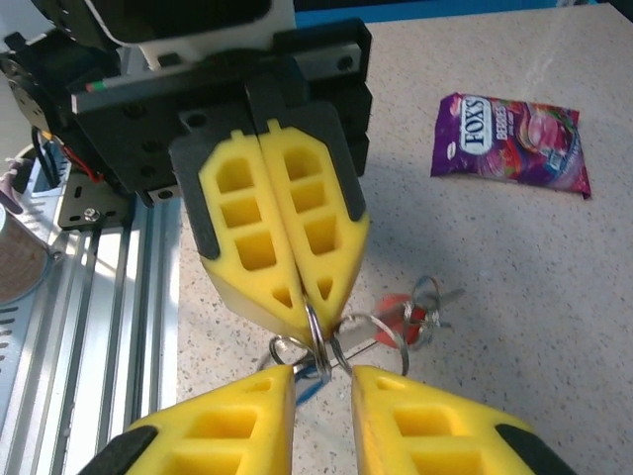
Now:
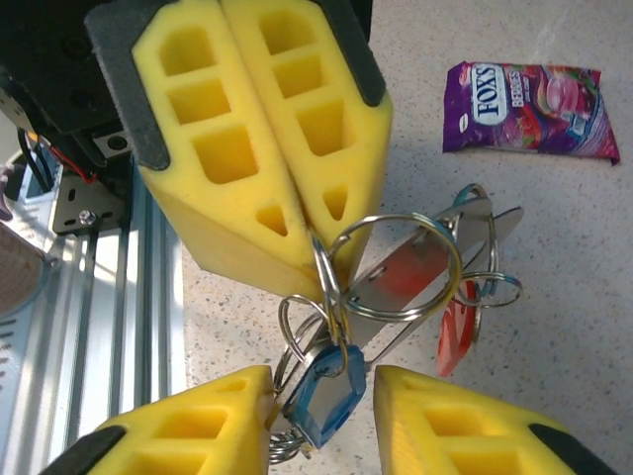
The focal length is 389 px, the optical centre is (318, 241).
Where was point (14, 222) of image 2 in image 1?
[22, 214]
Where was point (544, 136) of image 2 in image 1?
[524, 168]
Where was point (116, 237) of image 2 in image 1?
[118, 235]
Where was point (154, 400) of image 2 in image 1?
[146, 391]
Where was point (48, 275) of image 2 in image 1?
[51, 267]
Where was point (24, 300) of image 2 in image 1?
[27, 289]
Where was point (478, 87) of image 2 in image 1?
[466, 118]
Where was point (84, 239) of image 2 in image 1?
[87, 235]
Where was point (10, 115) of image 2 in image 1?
[27, 113]
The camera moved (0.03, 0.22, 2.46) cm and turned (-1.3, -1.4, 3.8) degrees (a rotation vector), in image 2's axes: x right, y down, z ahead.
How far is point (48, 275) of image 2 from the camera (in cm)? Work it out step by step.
In image 1: (51, 267)
Lens distortion: small
Without the rotation = (51, 267) rotated by (1.3, 1.4, -3.8) degrees = (67, 275)
Parallax in x = 67 - 48 = 19 px
Pixels from centre = 67 - 318 = -251 px
Depth = (focal length * move right - pixels from centre * move ahead) / parallax = (389 * 0.03 - (-251) * 2.46) / 19 = (11.67 - (-617.46)) / 19 = 629.13 / 19 = 33.1 cm
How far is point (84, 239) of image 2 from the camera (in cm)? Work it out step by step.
In image 1: (87, 235)
Lens distortion: small
Without the rotation = (87, 235) rotated by (1.3, 1.4, -3.8) degrees = (99, 241)
Parallax in x = 99 - 84 = 15 px
Pixels from centre = 99 - 318 = -219 px
Depth = (focal length * move right - pixels from centre * move ahead) / parallax = (389 * 0.03 - (-219) * 2.46) / 15 = (11.67 - (-538.74)) / 15 = 550.41 / 15 = 36.7 cm
